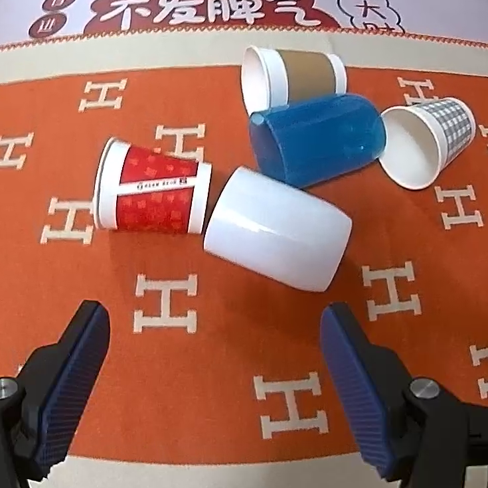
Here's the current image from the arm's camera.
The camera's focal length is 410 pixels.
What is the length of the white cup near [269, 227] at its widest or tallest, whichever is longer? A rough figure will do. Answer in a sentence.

The estimate for the length of the white cup near [269, 227] is 93 mm.

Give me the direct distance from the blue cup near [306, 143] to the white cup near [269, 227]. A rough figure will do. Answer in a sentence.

The blue cup near [306, 143] and the white cup near [269, 227] are 80 mm apart.

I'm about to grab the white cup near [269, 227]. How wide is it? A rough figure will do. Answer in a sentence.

The real width of the white cup near [269, 227] is roughly 63 mm.

